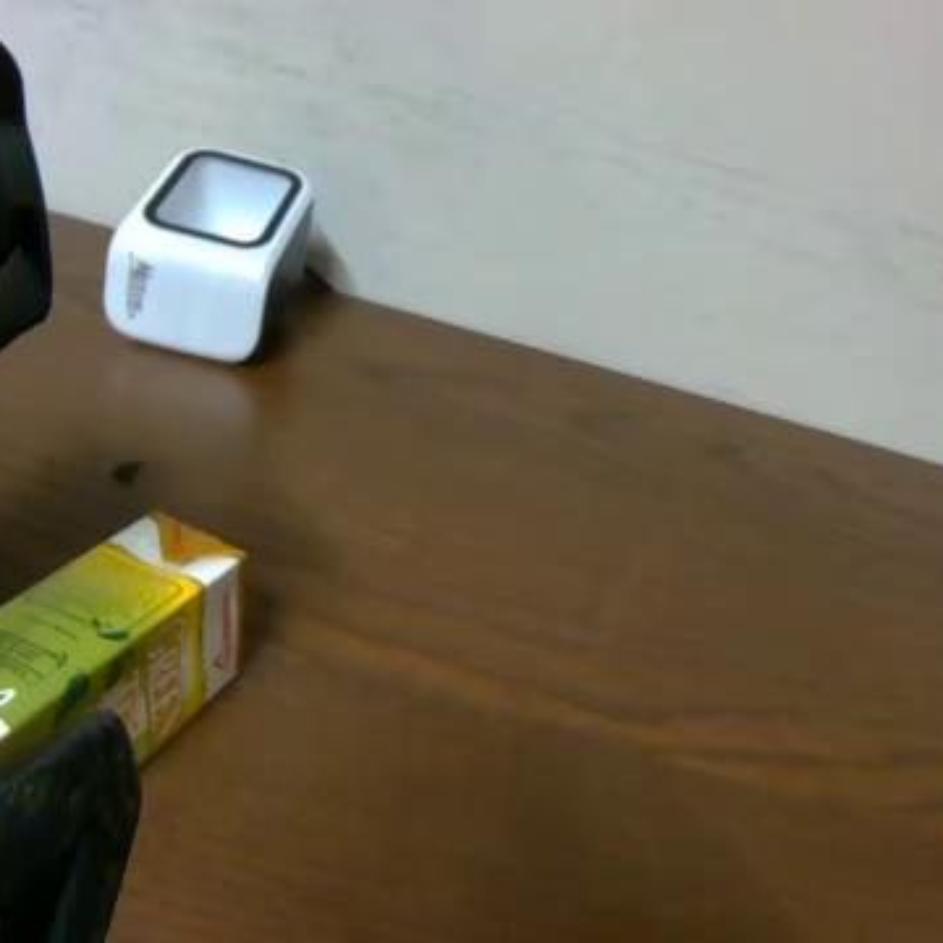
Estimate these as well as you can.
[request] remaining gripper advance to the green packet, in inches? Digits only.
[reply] 5
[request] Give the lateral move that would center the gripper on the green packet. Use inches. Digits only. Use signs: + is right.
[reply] -5
